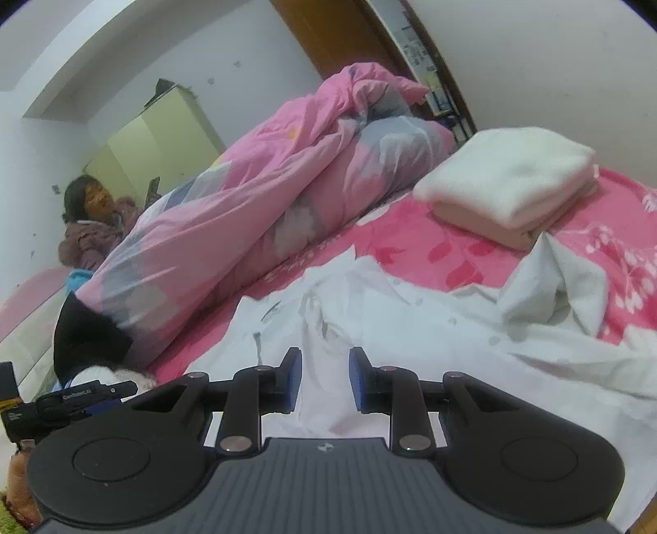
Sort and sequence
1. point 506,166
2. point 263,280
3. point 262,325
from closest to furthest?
point 506,166, point 262,325, point 263,280

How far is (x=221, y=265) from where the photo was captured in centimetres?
66.3

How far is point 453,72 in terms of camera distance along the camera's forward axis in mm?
1475

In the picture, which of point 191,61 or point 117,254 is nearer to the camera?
point 117,254

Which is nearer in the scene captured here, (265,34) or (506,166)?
(506,166)

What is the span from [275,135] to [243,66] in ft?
6.777

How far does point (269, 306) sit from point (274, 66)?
2389 mm

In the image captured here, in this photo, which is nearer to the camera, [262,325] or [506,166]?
[506,166]

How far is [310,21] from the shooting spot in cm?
170.8

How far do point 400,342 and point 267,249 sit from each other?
1.668ft

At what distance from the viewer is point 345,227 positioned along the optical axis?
2.477 feet

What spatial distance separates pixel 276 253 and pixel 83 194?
0.805m

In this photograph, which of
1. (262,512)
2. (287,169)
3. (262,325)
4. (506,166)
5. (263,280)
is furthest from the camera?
(263,280)

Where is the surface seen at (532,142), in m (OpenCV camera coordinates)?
(0.315, -0.214, 0.350)

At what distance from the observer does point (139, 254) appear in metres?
0.581

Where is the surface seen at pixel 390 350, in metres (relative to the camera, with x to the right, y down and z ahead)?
(0.066, 0.068, 0.299)

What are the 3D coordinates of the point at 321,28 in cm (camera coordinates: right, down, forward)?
(-3.1, -197.3, 175.5)

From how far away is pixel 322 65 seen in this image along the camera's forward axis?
1.881 metres

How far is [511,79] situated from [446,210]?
4.203ft

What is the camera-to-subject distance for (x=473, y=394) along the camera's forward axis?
0.076m

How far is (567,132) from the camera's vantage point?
0.937 meters

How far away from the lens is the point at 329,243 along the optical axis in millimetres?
728

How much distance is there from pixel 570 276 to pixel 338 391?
24.5cm
